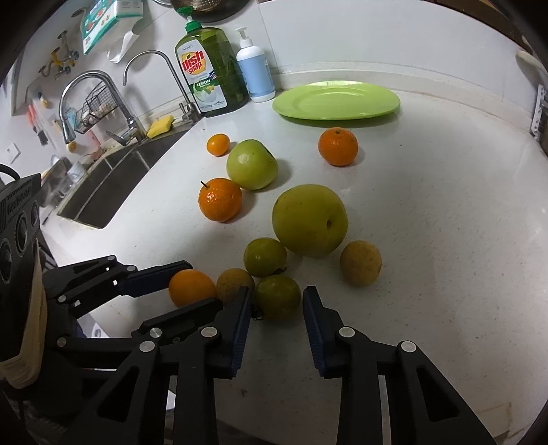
Question: Distance from camera to the point at 452,188 minus distance to the large yellow-green fruit at 310,221: what is it (mm)? A rough figure will do. Number only.
Answer: 35

Question: camera to the sink at 103,192 distance pls
(Unit: mm) A rough figure will do. Number only.
Answer: 498

Question: How far is the green plate at 337,101 located from the small green fruit at 277,294 (mm)? A rough figure will do. Number only.
Answer: 355

